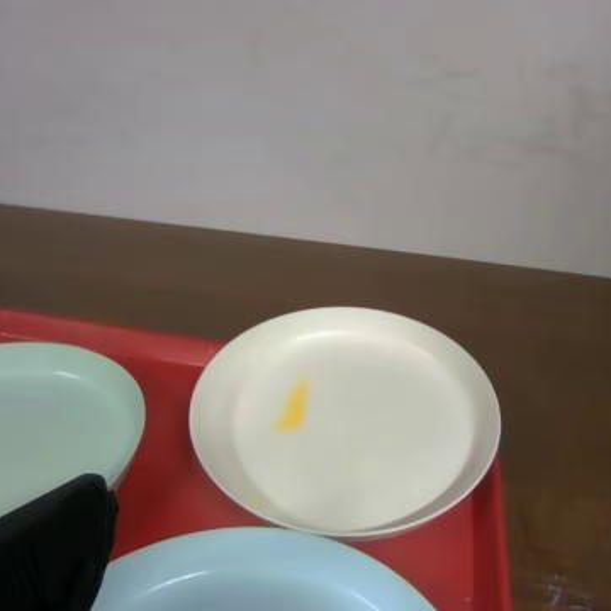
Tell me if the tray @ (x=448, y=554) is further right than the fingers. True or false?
True
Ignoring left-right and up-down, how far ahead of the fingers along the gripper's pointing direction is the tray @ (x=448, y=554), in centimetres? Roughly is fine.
About 13 centimetres along the axis.
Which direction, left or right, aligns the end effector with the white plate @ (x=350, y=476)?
Should be left.
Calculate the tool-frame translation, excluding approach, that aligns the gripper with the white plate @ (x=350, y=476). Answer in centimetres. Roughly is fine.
It's 1 centimetre left and 15 centimetres down.
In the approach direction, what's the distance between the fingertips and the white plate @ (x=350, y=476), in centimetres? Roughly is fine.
The white plate @ (x=350, y=476) is 18 centimetres ahead.
